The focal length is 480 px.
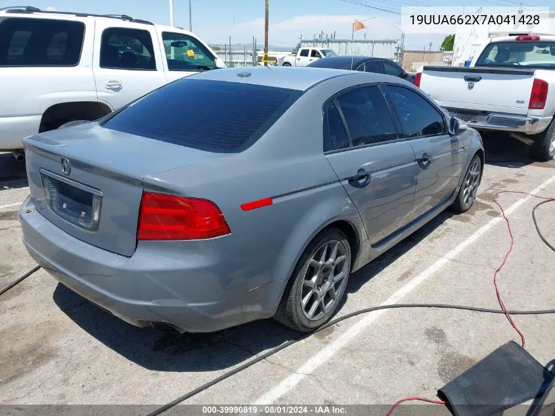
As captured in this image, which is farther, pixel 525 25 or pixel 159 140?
pixel 525 25

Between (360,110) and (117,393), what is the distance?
95.8 inches

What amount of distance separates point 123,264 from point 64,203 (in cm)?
64

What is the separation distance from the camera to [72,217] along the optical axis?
2.68 metres

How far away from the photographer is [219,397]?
2584 mm

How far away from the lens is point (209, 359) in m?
2.88

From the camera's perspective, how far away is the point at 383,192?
11.4 feet

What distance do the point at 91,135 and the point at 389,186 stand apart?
209 cm

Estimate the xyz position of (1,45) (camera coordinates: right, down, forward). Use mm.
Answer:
(-3128, -1847, 5387)

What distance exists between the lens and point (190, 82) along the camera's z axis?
3645 millimetres

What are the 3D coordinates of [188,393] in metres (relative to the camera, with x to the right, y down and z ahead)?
(-0.49, 1.01, 2.59)

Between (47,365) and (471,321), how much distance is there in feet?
9.18

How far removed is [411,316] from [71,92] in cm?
473

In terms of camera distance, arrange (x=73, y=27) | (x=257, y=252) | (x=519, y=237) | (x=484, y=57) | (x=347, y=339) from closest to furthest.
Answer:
(x=257, y=252), (x=347, y=339), (x=519, y=237), (x=73, y=27), (x=484, y=57)

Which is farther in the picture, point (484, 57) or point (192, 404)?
point (484, 57)

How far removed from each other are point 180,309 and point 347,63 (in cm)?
984

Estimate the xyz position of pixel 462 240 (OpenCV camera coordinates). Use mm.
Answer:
(1882, 335, 4844)

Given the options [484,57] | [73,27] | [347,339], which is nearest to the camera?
[347,339]

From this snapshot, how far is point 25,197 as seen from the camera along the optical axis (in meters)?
5.43

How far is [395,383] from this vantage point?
2750 millimetres

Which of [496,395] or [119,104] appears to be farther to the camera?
[119,104]

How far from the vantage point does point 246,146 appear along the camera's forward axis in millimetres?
2674

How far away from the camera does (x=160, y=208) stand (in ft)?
7.64
